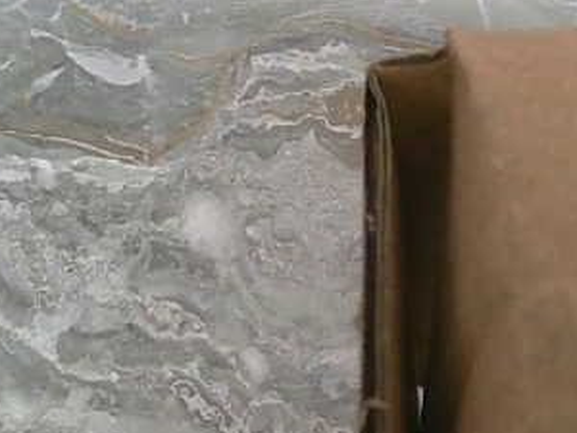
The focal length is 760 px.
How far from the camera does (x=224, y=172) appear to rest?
0.244m

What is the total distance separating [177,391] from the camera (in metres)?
0.207

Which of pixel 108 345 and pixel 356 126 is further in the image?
pixel 356 126

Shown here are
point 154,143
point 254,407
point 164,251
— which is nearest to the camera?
point 254,407

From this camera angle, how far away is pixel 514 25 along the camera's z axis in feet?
0.900

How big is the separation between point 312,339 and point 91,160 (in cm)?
9.1

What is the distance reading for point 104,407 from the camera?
8.10 inches

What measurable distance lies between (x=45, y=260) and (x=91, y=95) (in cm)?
6.1

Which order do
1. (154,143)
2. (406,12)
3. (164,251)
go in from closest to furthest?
(164,251)
(154,143)
(406,12)

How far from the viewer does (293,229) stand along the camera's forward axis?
233 millimetres

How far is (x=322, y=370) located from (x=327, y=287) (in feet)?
0.084

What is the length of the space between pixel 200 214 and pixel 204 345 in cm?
4.3

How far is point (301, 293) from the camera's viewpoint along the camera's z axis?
0.221 m

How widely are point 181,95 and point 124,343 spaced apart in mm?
88

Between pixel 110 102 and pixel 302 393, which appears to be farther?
pixel 110 102

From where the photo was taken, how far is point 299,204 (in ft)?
0.778

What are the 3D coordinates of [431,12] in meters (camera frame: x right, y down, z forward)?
(0.052, -0.074, 0.278)

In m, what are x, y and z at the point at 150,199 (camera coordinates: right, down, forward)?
(-0.041, -0.005, 0.239)

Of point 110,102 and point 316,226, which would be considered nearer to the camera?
point 316,226

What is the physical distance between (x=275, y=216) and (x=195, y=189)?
26 millimetres

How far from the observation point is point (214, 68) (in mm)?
266

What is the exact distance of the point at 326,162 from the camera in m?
0.245

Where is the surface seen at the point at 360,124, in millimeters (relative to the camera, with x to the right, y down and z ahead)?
(24, -30, 253)
